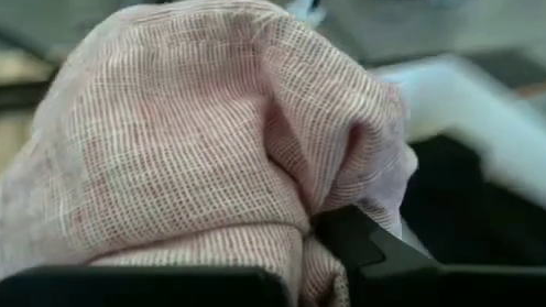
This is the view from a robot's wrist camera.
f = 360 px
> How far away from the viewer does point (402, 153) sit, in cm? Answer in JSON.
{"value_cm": 9.4}
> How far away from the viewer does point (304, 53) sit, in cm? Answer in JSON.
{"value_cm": 8.6}
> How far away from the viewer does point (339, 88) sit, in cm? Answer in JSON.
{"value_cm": 8.3}
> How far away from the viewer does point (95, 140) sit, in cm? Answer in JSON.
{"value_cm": 8.1}
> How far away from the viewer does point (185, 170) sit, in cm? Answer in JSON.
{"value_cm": 7.7}
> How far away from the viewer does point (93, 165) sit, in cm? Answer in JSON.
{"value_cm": 7.9}
